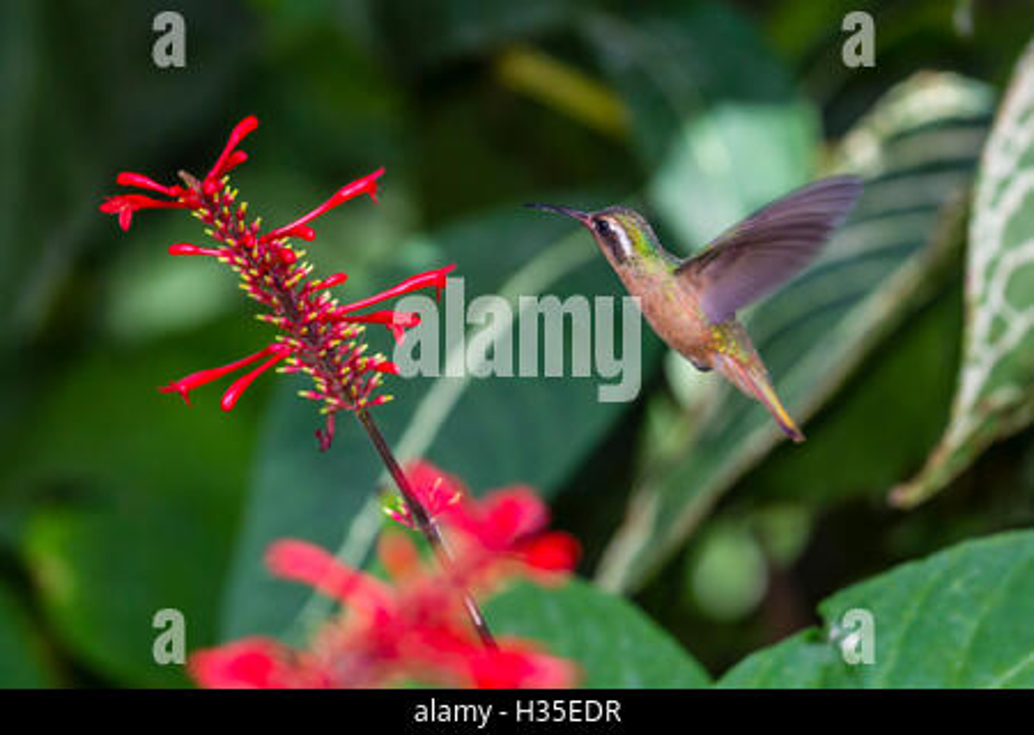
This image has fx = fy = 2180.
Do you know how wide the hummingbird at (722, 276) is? 1.9 in.
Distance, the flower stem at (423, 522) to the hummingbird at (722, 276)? 4.7 in.
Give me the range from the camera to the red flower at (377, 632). 18.1 in.
